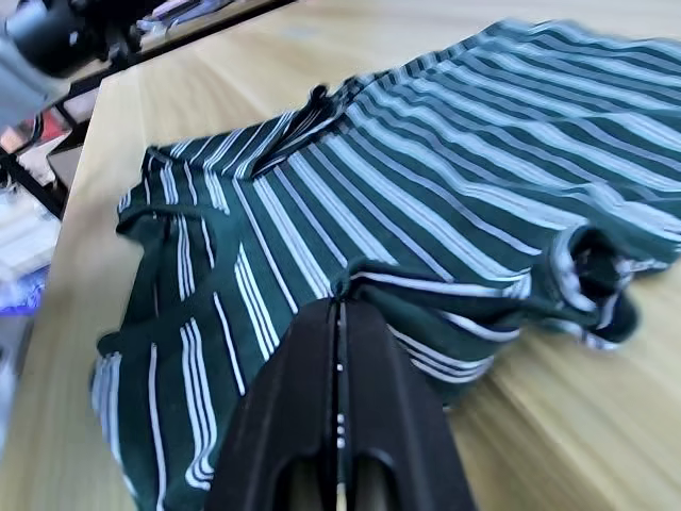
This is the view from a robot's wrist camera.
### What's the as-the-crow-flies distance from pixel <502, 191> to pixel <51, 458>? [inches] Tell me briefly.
In the real scene, pixel <502, 191> and pixel <51, 458> are separated by 11 inches, point to point.

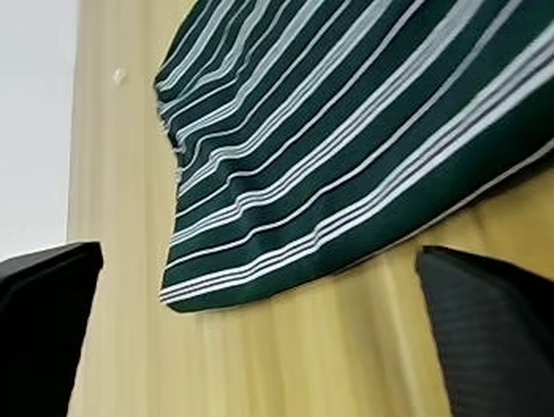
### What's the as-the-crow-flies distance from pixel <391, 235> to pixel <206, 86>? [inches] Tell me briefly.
In the real scene, pixel <391, 235> and pixel <206, 86> are separated by 8 inches, point to point.

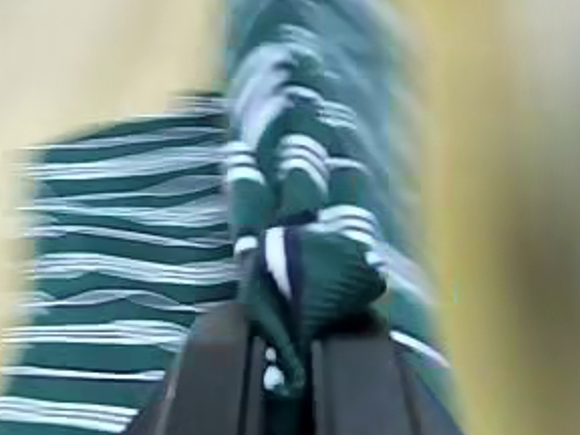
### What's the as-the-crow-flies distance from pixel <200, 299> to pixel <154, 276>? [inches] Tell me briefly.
In the real scene, pixel <200, 299> and pixel <154, 276> are separated by 1 inch, point to point.

